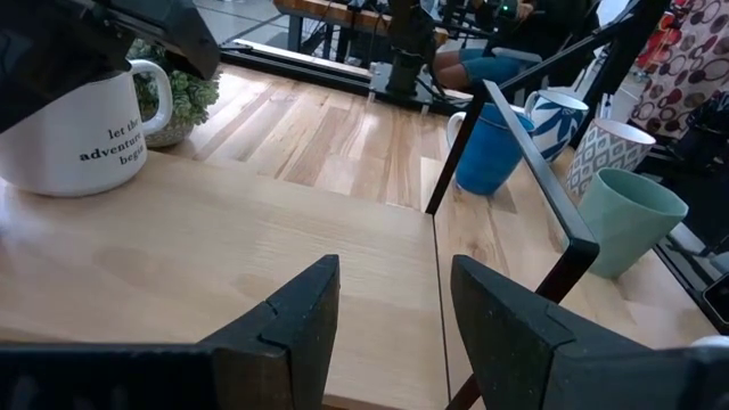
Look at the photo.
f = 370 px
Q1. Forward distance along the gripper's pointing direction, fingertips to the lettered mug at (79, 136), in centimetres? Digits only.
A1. 16.4

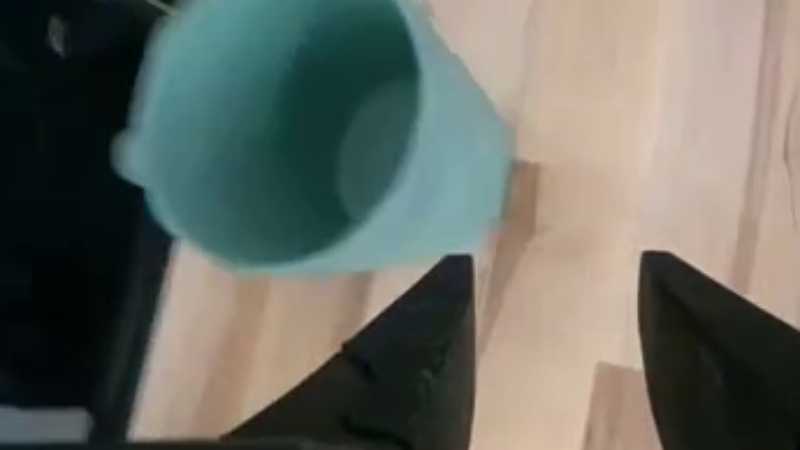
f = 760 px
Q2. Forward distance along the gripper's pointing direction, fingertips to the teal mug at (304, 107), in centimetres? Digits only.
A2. 15.7

